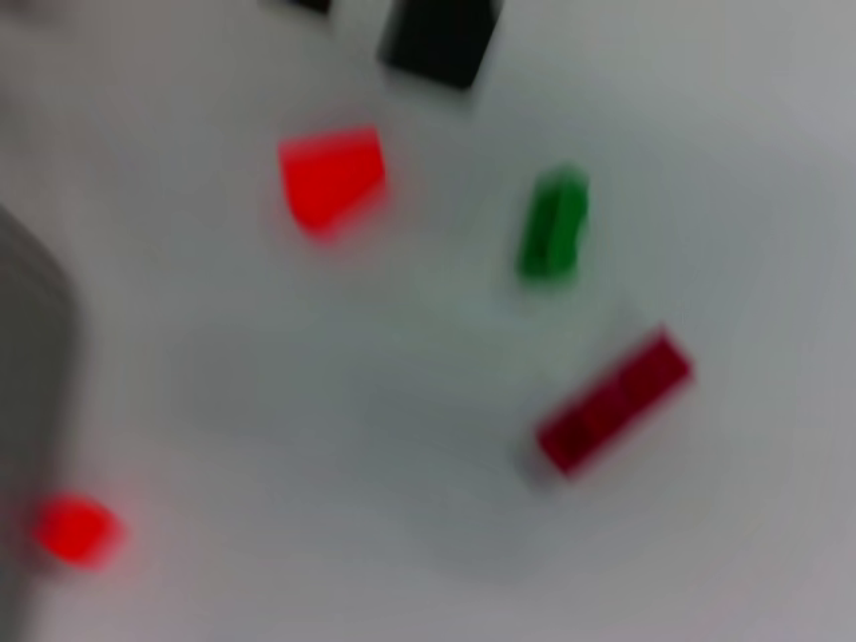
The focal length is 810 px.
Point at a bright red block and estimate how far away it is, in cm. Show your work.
Location: (332, 178)
Opposite edges: (284, 192), (385, 175)
Span in the image = √((385 - 284)² + (192 - 175)²) = 102 px
Real span ≈ 3.2 cm
Depth = focal length × real span / span in the image = 810 × 3.2 / 102 = 25.4 cm
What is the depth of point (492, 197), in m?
0.26
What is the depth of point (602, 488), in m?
0.23
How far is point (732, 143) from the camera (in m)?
0.26
